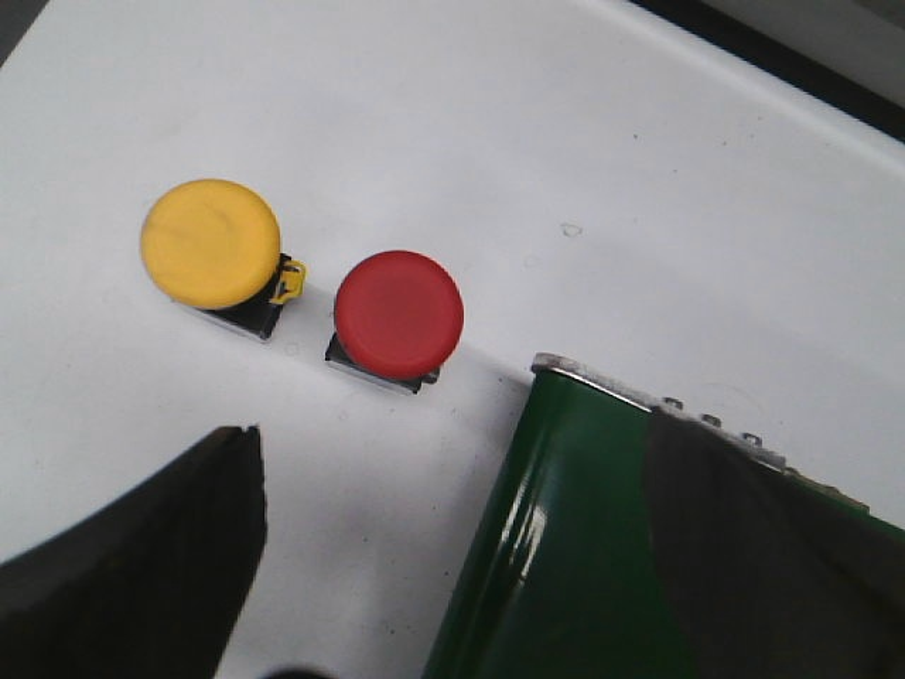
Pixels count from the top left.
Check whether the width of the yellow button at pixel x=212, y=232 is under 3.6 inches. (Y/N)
Y
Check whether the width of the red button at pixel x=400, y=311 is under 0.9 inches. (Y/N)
N
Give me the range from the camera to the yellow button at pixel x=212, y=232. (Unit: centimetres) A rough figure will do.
20 centimetres
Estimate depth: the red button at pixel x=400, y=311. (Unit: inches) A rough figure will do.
8 inches
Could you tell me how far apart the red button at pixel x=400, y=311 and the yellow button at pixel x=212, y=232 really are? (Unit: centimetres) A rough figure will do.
6 centimetres
